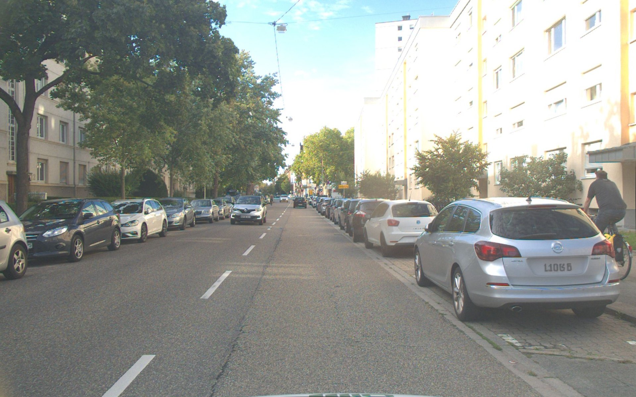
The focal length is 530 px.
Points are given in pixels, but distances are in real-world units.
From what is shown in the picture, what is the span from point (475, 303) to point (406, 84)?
52.0m

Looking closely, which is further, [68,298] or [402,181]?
[402,181]

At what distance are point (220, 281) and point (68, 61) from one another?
8387 millimetres

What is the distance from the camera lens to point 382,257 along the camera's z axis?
45.7 ft

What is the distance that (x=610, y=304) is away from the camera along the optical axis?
21.1 ft

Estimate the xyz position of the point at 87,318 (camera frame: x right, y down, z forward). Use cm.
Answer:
(-292, 145, 663)

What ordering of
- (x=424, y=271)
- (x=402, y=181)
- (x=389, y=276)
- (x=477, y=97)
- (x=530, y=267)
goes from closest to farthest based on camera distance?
(x=530, y=267) → (x=424, y=271) → (x=389, y=276) → (x=477, y=97) → (x=402, y=181)

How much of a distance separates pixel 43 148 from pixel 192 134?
415 inches

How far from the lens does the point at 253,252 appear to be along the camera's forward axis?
14.7 m

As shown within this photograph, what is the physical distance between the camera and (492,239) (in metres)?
6.20

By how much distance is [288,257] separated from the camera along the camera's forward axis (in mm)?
13600

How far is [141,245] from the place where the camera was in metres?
16.4

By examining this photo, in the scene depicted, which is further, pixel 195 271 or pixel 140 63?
pixel 140 63

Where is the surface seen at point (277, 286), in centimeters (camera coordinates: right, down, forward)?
(-77, 148, 903)

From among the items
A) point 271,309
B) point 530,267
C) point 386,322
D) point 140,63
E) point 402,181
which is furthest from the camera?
point 402,181

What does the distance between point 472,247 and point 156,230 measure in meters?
14.9

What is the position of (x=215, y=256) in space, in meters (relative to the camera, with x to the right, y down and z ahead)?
(-2.73, 1.47, 13.53)

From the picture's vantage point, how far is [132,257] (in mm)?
13048

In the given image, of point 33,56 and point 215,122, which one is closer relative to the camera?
point 33,56

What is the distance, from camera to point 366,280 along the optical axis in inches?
396

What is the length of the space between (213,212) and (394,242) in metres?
20.1

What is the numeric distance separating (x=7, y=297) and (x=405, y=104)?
5151 centimetres

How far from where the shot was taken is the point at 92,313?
683 cm
